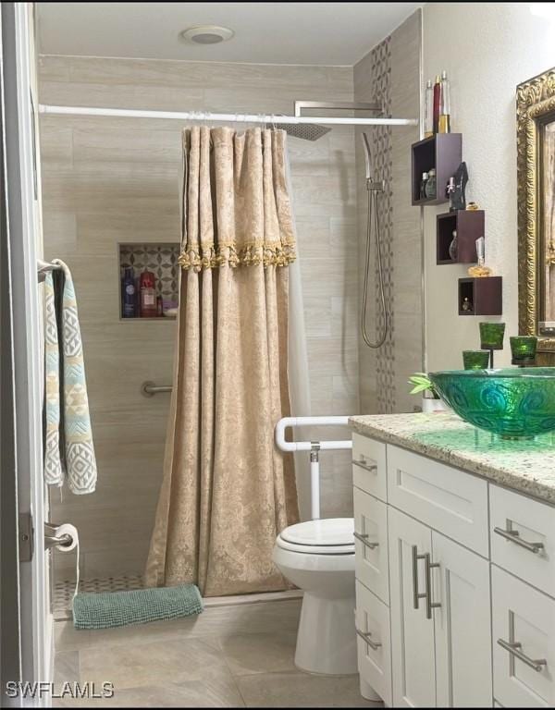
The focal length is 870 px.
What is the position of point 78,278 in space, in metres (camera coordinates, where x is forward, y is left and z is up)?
(3.67, 0.84, 0.32)

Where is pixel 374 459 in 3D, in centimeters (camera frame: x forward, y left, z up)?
(234, -26, -28)

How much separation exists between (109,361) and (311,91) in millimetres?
1504

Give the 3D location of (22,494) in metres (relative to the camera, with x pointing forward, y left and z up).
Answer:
(1.24, 0.37, -0.20)

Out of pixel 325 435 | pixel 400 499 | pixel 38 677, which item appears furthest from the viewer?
pixel 325 435

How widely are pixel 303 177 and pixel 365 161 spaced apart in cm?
34

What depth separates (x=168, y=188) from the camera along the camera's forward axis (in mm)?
3775

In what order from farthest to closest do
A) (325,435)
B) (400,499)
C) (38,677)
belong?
(325,435) → (400,499) → (38,677)

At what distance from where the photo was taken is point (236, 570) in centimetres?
325

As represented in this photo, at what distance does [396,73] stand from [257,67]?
2.24 ft

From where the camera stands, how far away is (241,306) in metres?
3.31

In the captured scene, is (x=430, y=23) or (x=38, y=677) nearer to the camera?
(x=38, y=677)

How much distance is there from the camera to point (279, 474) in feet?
10.8

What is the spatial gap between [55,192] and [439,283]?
165cm

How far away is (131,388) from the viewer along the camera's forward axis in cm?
373

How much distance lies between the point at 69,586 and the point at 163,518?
0.59 metres

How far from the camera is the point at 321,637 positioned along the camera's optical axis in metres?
2.70

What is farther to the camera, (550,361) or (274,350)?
(274,350)

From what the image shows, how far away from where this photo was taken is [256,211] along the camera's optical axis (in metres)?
3.24

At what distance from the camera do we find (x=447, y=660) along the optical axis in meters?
1.91

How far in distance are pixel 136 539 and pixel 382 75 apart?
2.23 meters

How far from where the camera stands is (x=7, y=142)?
1.20 m

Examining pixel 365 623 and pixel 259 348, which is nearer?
pixel 365 623
